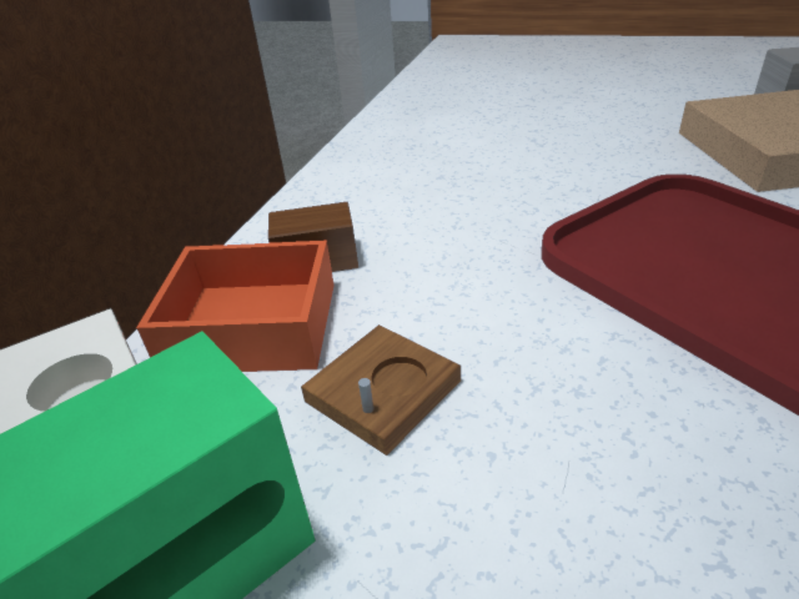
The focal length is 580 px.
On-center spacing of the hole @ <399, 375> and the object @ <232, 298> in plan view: 110 millimeters
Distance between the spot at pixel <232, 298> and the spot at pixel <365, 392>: 146 millimeters
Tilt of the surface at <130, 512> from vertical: 0 degrees
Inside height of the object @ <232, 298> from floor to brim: 30 millimeters
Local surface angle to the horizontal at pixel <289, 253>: 90 degrees
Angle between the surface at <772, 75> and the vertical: 0 degrees
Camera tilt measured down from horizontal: 37 degrees
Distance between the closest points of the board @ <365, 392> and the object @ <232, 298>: 12 millimeters
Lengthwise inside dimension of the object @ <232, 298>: 83 millimeters
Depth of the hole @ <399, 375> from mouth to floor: 5 millimeters
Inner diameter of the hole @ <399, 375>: 29 millimeters
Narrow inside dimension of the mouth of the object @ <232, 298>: 72 millimeters
